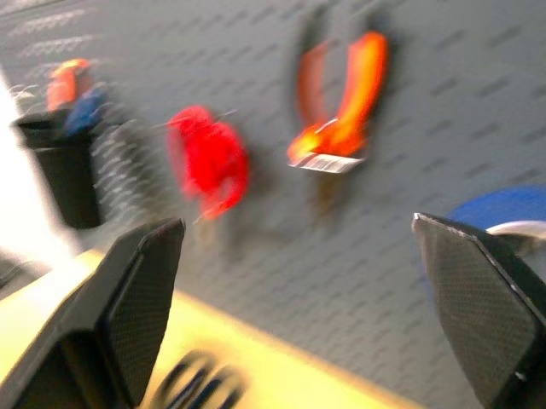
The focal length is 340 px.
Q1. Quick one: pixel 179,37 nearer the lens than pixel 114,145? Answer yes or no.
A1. yes

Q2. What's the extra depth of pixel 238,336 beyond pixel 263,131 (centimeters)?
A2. 12.7 centimetres

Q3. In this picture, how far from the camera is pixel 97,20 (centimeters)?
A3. 33.6 centimetres

